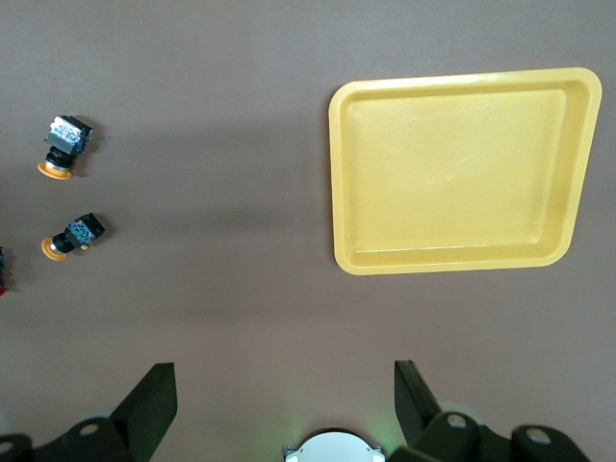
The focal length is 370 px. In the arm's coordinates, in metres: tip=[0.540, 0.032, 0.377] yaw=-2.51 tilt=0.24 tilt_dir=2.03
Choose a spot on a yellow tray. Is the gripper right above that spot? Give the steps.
Yellow tray: at (458, 170)
Spot straight below the gripper: (310, 180)
Gap right in the image ≈ 0.204 m
Gap up in the image ≈ 0.012 m
Image right, in the arm's axes = (cos(yaw), sin(yaw)) = (cos(-2.51), sin(-2.51)) = (-0.807, -0.590)
Image up, in the arm's axes = (-sin(yaw), cos(yaw)) = (0.590, -0.807)
Move = gap right × image right + gap up × image up = 0.204 × (-0.807, -0.590) + 0.012 × (0.590, -0.807) = (-0.158, -0.130) m
Goal = tip + move = (0.540, 0.032) + (-0.158, -0.130) = (0.382, -0.098) m
Distance to move = √((-0.158)² + (-0.130)²) = 0.205 m
Lined up (within 0.02 m)? 0.205 ≥ 0.02, so no
